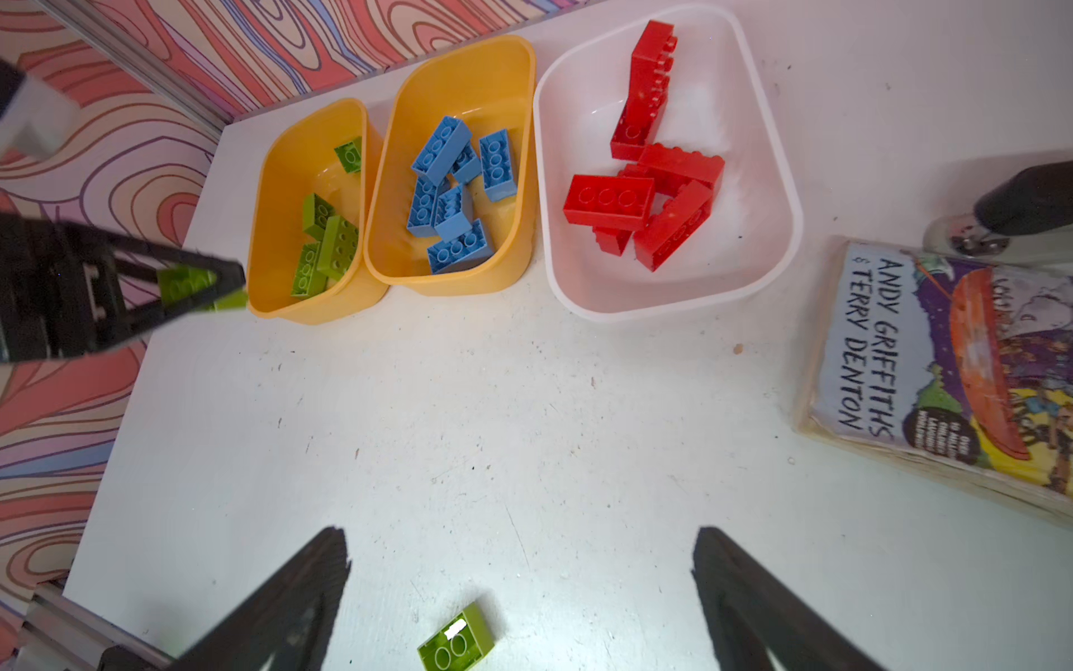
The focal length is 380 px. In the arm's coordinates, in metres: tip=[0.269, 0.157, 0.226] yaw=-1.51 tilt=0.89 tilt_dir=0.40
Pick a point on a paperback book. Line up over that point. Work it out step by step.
Paperback book: at (940, 372)
Spot straight below the gripper: (620, 501)
Error right in the image ≈ 0.189 m
Error up in the image ≈ 0.067 m
Image right, in the arm's axes = (cos(yaw), sin(yaw)) = (cos(-1.51), sin(-1.51)) = (0.061, -0.998)
Image up, in the arm's axes = (-sin(yaw), cos(yaw)) = (0.998, 0.061)
Move = error right × image right + error up × image up = 0.189 × (0.061, -0.998) + 0.067 × (0.998, 0.061) = (0.078, -0.185) m
New position = tip + move = (0.269, 0.157) + (0.078, -0.185) = (0.347, -0.028) m
Distance to move = √(0.078² + (-0.185)²) = 0.201 m
Already lined up (within 0.02 m)? 0.201 ≥ 0.02, so no
